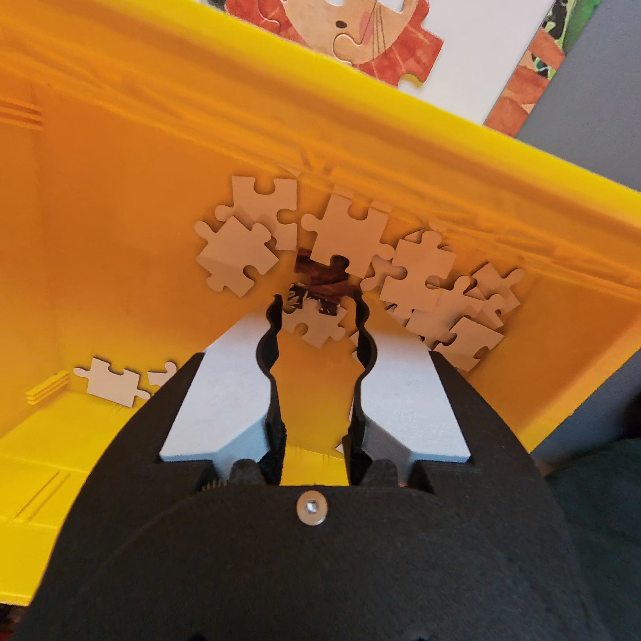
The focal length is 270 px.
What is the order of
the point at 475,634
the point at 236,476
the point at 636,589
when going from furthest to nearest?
the point at 636,589 → the point at 236,476 → the point at 475,634

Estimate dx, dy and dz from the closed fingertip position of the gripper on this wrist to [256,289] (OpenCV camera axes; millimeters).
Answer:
(-36, -4, 3)

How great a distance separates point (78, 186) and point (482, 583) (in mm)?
202

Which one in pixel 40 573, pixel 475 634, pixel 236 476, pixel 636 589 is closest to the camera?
pixel 475 634

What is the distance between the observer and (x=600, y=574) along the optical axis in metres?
0.191

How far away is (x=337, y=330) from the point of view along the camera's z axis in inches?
6.48

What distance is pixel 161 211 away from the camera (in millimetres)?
138

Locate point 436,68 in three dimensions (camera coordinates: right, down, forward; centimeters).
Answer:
(4.8, -10.5, 11.2)

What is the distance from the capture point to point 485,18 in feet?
0.344

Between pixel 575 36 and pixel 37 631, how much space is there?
8.81 inches

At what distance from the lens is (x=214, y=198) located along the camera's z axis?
134 millimetres

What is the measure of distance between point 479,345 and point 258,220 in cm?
14.6

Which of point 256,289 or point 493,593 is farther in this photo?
point 256,289

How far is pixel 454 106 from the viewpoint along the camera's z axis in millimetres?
117

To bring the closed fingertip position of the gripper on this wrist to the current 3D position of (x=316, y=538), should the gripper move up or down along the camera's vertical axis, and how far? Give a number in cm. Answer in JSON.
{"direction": "down", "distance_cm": 5.2}

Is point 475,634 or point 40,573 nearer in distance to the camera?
point 475,634

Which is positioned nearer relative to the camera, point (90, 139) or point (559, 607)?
point (559, 607)

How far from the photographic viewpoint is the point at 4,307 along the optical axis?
136 millimetres

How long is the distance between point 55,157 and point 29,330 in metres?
0.095

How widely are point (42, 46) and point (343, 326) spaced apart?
14.3 cm

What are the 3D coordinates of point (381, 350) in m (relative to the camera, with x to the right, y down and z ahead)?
(0.021, 0.010, 0.094)

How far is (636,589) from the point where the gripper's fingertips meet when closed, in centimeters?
28.0

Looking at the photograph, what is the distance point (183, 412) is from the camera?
2.87 inches

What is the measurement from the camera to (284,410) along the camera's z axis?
0.197 metres

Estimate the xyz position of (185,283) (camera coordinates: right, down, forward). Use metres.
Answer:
(-0.078, -0.021, 0.155)

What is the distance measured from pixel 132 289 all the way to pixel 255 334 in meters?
0.104

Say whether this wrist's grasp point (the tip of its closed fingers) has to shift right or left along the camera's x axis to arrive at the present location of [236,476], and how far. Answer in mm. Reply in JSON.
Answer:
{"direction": "left", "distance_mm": 17}
